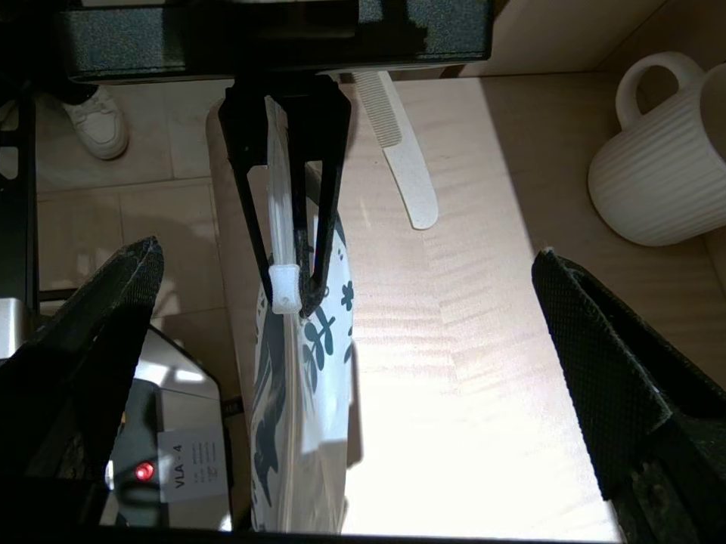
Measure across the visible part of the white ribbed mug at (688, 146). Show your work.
True size ≈ 12.2 cm
Edges: (688, 56), (688, 239)
Size in the image = 239 - 56 = 183 px
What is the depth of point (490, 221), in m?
0.351
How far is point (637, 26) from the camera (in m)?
0.373
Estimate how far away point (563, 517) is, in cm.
29.9
